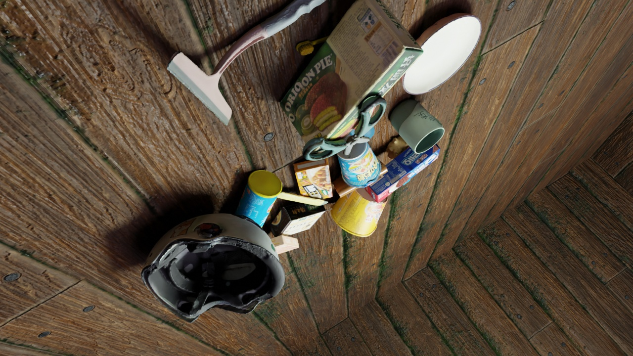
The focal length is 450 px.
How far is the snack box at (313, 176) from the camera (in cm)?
104.7
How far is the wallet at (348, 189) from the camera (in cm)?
112.3
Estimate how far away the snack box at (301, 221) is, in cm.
114.4
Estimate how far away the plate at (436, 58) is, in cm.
91.7
